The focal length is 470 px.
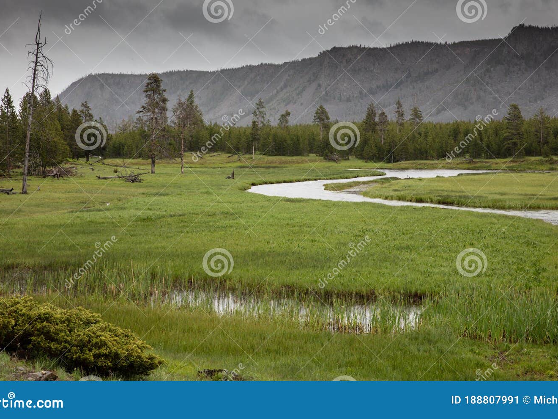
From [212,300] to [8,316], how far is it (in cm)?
811

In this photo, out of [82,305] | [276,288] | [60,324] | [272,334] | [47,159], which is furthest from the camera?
[47,159]

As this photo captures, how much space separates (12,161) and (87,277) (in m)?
67.3

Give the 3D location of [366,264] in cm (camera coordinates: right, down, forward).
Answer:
(399, 250, 2160)

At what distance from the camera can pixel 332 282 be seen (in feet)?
60.6

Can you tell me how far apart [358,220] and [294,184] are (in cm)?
4319

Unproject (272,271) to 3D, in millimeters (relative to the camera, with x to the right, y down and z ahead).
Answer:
(-258, 2627, 19923)

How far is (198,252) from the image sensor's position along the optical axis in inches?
943

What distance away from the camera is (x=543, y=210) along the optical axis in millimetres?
44367

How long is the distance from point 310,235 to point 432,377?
19599mm

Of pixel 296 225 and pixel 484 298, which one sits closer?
pixel 484 298

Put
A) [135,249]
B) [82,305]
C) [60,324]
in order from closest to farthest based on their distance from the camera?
[60,324], [82,305], [135,249]

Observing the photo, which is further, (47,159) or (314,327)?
(47,159)

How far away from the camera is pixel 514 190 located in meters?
58.7

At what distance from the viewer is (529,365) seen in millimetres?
10727

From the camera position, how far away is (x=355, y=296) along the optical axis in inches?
675

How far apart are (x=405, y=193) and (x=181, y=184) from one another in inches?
1206

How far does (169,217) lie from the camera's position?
35795mm

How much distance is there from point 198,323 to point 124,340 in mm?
4428

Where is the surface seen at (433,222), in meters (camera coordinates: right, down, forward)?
(11.11, 0.93, 34.07)

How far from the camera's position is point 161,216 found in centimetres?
3627

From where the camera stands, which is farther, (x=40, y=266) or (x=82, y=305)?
(x=40, y=266)

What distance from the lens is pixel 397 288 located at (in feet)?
58.0
